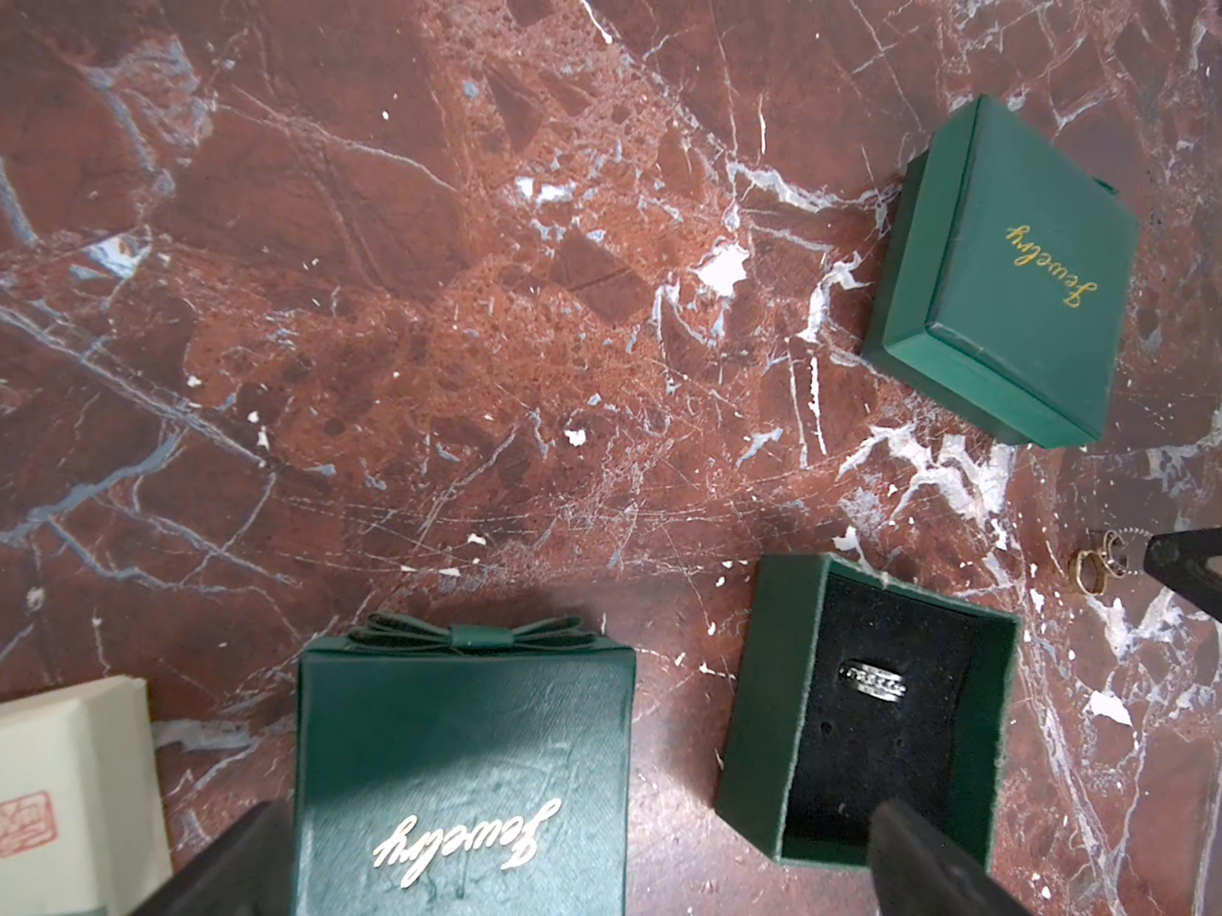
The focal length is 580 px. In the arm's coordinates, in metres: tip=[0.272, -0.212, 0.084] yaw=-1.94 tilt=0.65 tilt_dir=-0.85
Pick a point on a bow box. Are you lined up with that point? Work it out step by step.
Bow box: at (461, 778)
Spot straight below the gripper: (515, 747)
Gap right in the picture ≈ -0.014 m
Gap up in the picture ≈ -0.006 m
Picture right, in the arm's axes = (cos(yaw), sin(yaw)) = (cos(-1.94), sin(-1.94)) = (-0.361, -0.933)
Picture up, in the arm's axes = (-sin(yaw), cos(yaw)) = (0.933, -0.361)
Move = gap right × picture right + gap up × picture up = -0.014 × (-0.361, -0.933) + (-0.006) × (0.933, -0.361) = (-0.001, 0.015) m
Target = tip + move = (0.272, -0.212) + (-0.001, 0.015) = (0.271, -0.197) m
Distance to move = √((-0.001)² + 0.015²) = 0.015 m
Lined up (within 0.02 m)? 0.015 < 0.02, so yes
